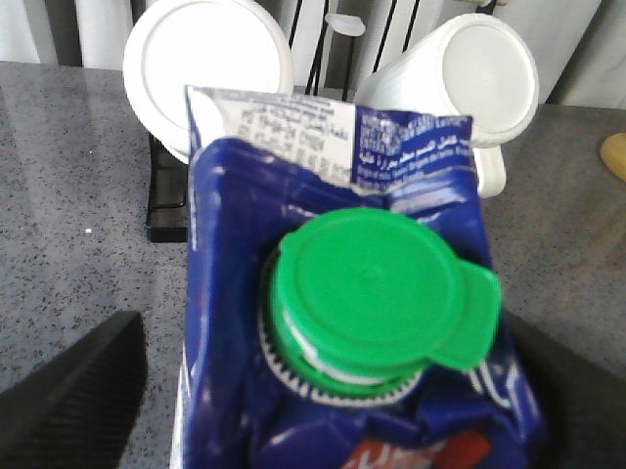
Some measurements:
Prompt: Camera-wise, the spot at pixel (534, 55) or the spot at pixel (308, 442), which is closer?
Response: The spot at pixel (308, 442).

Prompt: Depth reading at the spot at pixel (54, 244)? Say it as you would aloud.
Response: Three hundred twenty-one millimetres.

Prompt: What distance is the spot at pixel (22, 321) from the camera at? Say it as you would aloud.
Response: Two hundred seventy-six millimetres.

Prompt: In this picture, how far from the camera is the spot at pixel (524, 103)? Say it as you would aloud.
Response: Two hundred seventy-six millimetres.

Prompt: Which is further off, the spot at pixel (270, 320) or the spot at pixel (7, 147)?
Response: The spot at pixel (7, 147).

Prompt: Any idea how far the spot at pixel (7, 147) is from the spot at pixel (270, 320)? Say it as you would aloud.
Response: Three hundred ninety-three millimetres.

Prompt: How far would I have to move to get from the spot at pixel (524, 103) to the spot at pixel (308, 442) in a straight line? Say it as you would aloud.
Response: Two hundred fifty-five millimetres.

